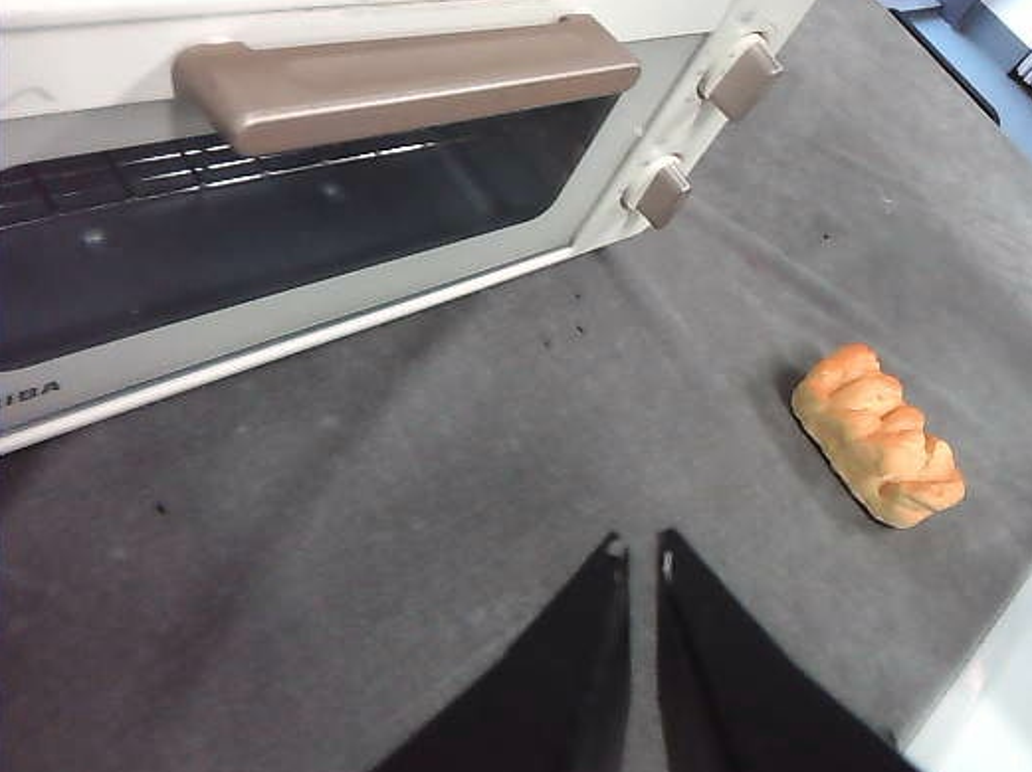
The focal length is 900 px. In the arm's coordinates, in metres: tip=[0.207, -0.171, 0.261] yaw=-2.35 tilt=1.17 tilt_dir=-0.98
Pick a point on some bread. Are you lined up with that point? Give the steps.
Bread: at (882, 434)
Going straight down, the gripper lands: below the picture
Gap right in the picture ≈ 0.228 m
Gap up in the picture ≈ 0.234 m
Picture right, in the arm's axes = (cos(yaw), sin(yaw)) = (cos(-2.35), sin(-2.35)) = (-0.703, -0.711)
Picture up, in the arm's axes = (-sin(yaw), cos(yaw)) = (0.711, -0.703)
Move = gap right × picture right + gap up × picture up = 0.228 × (-0.703, -0.711) + 0.234 × (0.711, -0.703) = (0.006, -0.327) m
Goal = tip + move = (0.207, -0.171) + (0.006, -0.327) = (0.213, -0.498) m
Length of the move = √(0.006² + (-0.327)²) = 0.327 m
Lined up (within 0.02 m)? 0.327 ≥ 0.02, so no
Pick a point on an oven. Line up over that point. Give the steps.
Oven: at (355, 88)
Going straight down, the gripper lands: below the picture
Gap right in the picture ≈ -0.061 m
Gap up in the picture ≈ 0.129 m
Picture right, in the arm's axes = (cos(yaw), sin(yaw)) = (cos(-2.35), sin(-2.35)) = (-0.703, -0.711)
Picture up, in the arm's axes = (-sin(yaw), cos(yaw)) = (0.711, -0.703)
Move = gap right × picture right + gap up × picture up = -0.061 × (-0.703, -0.711) + 0.129 × (0.711, -0.703) = (0.135, -0.047) m
Goal = tip + move = (0.207, -0.171) + (0.135, -0.047) = (0.342, -0.218) m
Length of the move = √(0.135² + (-0.047)²) = 0.143 m
Already lined up (within 0.02 m)? 0.143 ≥ 0.02, so no
